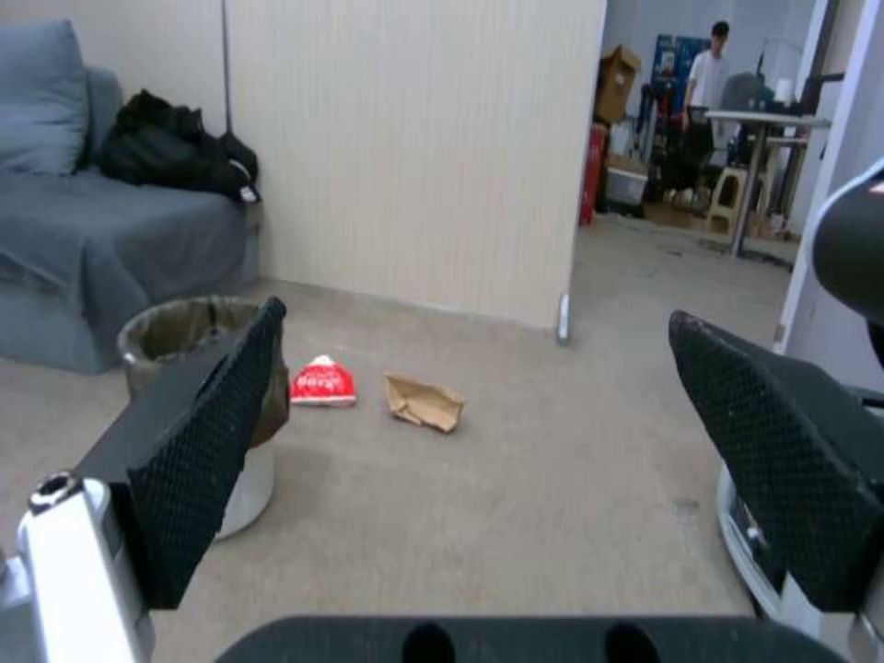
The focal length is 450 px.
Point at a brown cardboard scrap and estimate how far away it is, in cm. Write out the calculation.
Position in the image: (422, 403)
Edge pixels: (387, 393), (460, 414)
Size in the image = √((460 - 387)² + (414 - 393)²) = 76 px
True size ≈ 18.1 cm
Depth = focal length · true size / size in the image = 450 · 18.1 / 76 = 107.2 cm
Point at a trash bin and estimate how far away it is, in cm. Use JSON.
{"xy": [164, 332], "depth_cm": 79.5}
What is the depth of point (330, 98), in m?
1.60
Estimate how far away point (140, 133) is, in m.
1.50
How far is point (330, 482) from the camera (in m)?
0.89
